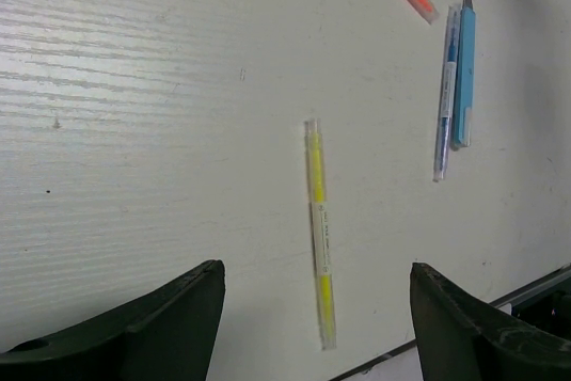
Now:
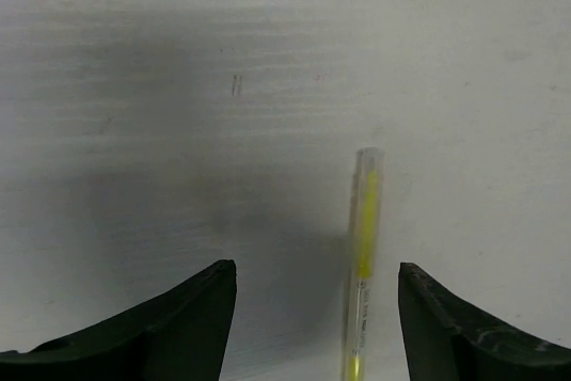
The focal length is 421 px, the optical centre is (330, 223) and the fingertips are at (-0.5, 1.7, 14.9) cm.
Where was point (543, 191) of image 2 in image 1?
[403, 161]
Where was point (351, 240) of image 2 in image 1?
[309, 178]
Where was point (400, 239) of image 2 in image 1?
[335, 182]
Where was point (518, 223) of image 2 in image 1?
[396, 182]
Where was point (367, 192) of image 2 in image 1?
[314, 143]
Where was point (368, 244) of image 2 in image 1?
[320, 174]
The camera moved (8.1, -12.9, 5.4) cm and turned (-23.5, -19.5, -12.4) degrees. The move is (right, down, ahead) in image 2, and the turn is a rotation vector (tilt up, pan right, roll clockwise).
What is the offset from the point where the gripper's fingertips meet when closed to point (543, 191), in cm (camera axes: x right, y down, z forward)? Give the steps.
In image 1: (403, 161)
Lens distortion: small
With the camera's turn undone = (403, 161) rotated by (23.5, 19.5, 12.4) degrees = (635, -22)
Shift in y = -22 − 191 = -213 px
Pixels from centre = -22 − 223 = -245 px
Depth = (focal length × move down − pixels from centre × move ahead) / shift = (421 × (-12.9) − (-245) × 5.4) / (-213) = (-5430.9 − (-1323)) / (-213) = -4107.9 / (-213) = 19.3 cm
Right of the camera = (x − centre x) × depth / focal length = (543 − 330) × 19.3 / 421 = 9.8 cm
Down from the camera = (y − centre y) × depth / focal length = (191 − 223) × 19.3 / 421 = -1.5 cm
Offset = (right, down, depth) − fingertips = (9.8, -1.5, 19.3) − (-0.5, 1.7, 14.9) = (10.3, -3.2, 4.4) cm
Would closing now pinch that exact spot? no
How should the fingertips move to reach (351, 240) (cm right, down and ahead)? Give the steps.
In image 1: (309, 178)
Lens distortion: small
With the camera's turn undone = (309, 178) rotated by (23.5, 19.5, 12.4) degrees = (499, -11)
Shift in y = -11 − 240 = -251 px
Pixels from centre = -11 − 223 = -234 px
Depth = (focal length × move down − pixels from centre × move ahead) / shift = (421 × (-12.9) − (-234) × 5.4) / (-251) = (-5430.9 − (-1263.6)) / (-251) = -4167.3 / (-251) = 16.6 cm
Right of the camera = (x − centre x) × depth / focal length = (351 − 330) × 16.6 / 421 = 0.8 cm
Down from the camera = (y − centre y) × depth / focal length = (240 − 223) × 16.6 / 421 = 0.7 cm
Offset = (right, down, depth) − fingertips = (0.8, 0.7, 16.6) − (-0.5, 1.7, 14.9) = (1.3, -1.0, 1.7) cm
Would closing now pinch that exact spot? no
